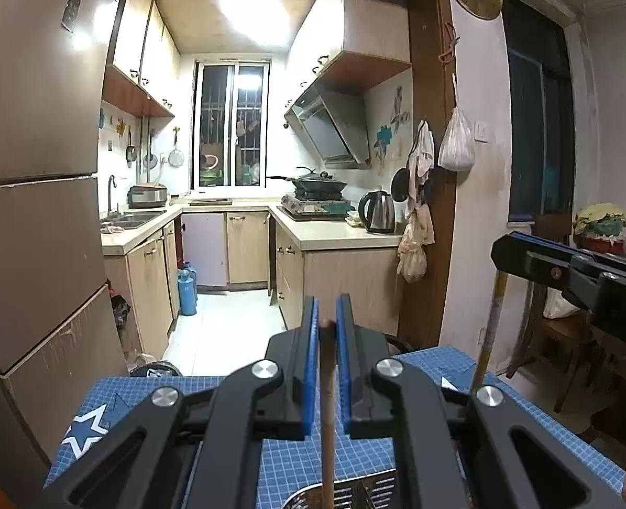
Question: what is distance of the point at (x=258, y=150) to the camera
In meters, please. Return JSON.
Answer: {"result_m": 3.16}

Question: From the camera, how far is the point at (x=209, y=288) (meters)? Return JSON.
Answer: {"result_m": 2.85}

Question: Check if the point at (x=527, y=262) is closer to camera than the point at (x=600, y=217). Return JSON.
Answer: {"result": true}

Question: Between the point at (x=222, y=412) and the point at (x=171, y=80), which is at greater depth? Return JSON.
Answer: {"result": "point at (x=171, y=80)"}

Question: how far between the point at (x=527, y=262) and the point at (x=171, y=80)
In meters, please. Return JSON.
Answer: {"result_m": 3.00}

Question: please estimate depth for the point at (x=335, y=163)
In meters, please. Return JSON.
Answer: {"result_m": 2.38}

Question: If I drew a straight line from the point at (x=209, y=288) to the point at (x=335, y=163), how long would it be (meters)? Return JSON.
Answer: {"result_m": 1.58}

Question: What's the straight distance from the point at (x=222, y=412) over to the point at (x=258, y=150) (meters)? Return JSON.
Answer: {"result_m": 3.33}

